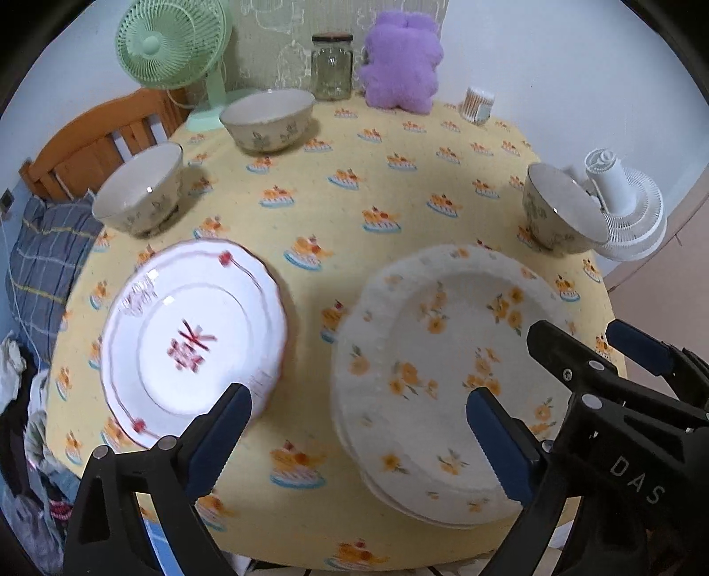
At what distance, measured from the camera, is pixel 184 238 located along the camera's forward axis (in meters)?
0.245

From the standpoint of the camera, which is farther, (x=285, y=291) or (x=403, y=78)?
(x=403, y=78)

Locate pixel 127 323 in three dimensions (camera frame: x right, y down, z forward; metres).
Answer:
(-0.204, 0.013, 0.178)

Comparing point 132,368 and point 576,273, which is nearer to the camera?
point 132,368

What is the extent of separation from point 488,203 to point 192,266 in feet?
1.093

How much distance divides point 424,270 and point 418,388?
3.35 inches

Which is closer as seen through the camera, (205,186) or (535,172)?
(535,172)

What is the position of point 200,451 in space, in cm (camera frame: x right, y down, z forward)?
(-4.8, 4.3, 6.5)

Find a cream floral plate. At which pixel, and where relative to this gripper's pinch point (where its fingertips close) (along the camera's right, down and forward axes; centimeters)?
(443, 368), offset (6.3, 0.8, 5.9)

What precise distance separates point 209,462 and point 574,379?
0.131 m

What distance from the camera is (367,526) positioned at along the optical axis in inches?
5.86

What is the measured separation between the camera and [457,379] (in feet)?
0.615

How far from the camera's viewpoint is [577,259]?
273 mm

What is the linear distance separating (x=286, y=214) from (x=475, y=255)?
187 millimetres

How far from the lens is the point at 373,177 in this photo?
29.6 centimetres

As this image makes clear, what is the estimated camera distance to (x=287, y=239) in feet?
0.814

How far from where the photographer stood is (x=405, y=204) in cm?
27.9

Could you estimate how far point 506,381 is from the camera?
0.187 metres
